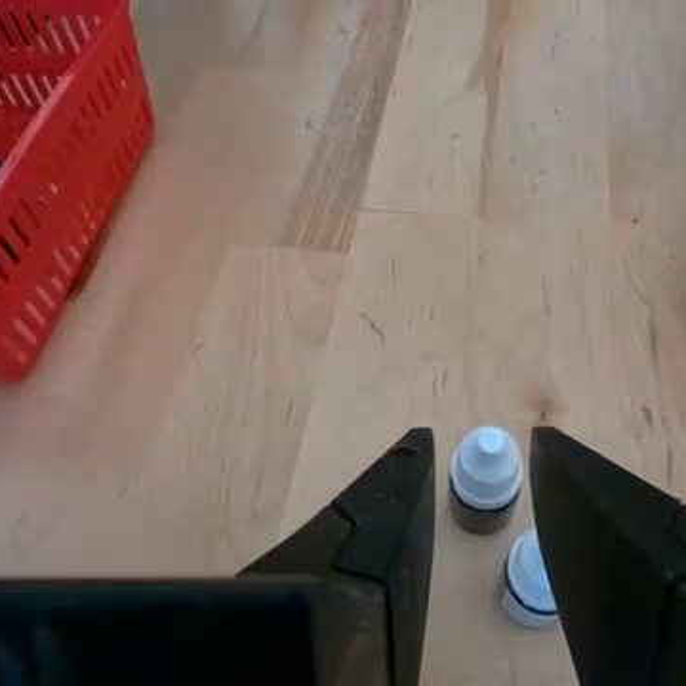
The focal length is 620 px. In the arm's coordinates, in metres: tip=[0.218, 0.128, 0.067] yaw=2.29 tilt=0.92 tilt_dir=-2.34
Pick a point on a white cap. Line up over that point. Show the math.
White cap: pixel (486, 464)
Where the gripper would land: (486, 536)
Error right in the image ≈ 0.001 m
Error up in the image ≈ 0.010 m
Image right, in the arm's axes = (cos(yaw), sin(yaw)) = (cos(2.29), sin(2.29)) = (-0.659, 0.752)
Image up, in the arm's axes = (-sin(yaw), cos(yaw)) = (-0.752, -0.659)
Move = error right × image right + error up × image up = 0.001 × (-0.659, 0.752) + 0.010 × (-0.752, -0.659) = (-0.008, -0.006) m
Target = tip + move = (0.218, 0.128) + (-0.008, -0.006) = (0.210, 0.122) m
Distance to move = √((-0.008)² + (-0.006)²) = 0.010 m
Already lined up (within 0.02 m)? 0.010 < 0.02, so yes
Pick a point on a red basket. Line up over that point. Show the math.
Red basket: pixel (4, 77)
Where the gripper would land: (486, 536)
Error right in the image ≈ -0.192 m
Error up in the image ≈ 0.188 m
Image right, in the arm's axes = (cos(yaw), sin(yaw)) = (cos(2.29), sin(2.29)) = (-0.659, 0.752)
Image up, in the arm's axes = (-sin(yaw), cos(yaw)) = (-0.752, -0.659)
Move = error right × image right + error up × image up = -0.192 × (-0.659, 0.752) + 0.188 × (-0.752, -0.659) = (-0.015, -0.268) m
Target = tip + move = (0.218, 0.128) + (-0.015, -0.268) = (0.203, -0.140) m
Distance to move = √((-0.015)² + (-0.268)²) = 0.268 m
Already lined up (within 0.02 m)? 0.268 ≥ 0.02, so no
